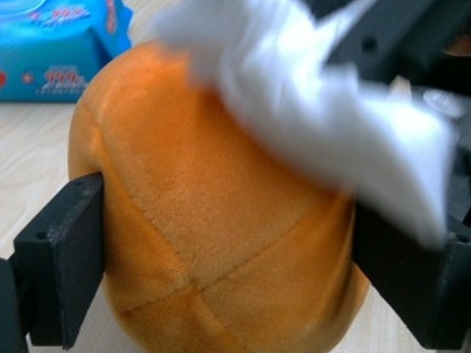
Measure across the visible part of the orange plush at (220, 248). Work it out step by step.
Real size ≈ 8.3 cm
Edge pixels: (73, 123), (333, 344)
Apparent size = √((333 - 73)² + (344 - 123)²) = 341 px
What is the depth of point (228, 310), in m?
0.08
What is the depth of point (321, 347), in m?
0.08
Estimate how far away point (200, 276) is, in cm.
7.6
